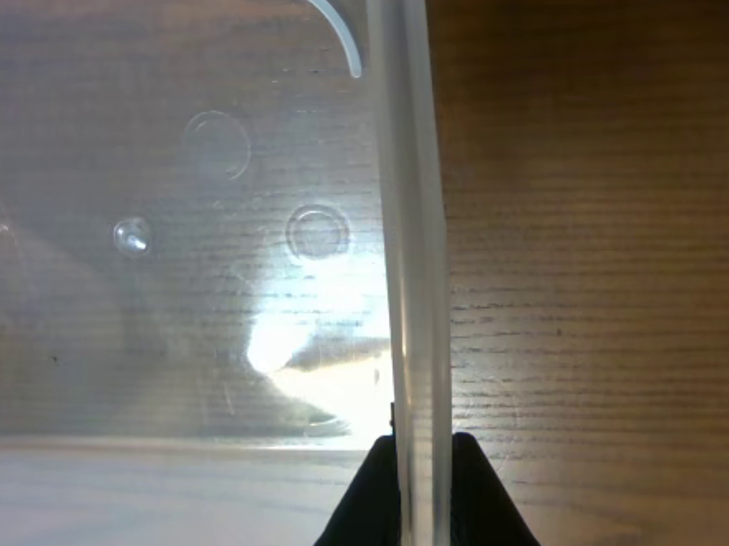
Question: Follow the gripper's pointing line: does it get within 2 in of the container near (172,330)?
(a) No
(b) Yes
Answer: a

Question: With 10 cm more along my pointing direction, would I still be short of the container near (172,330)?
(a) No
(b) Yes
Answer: a

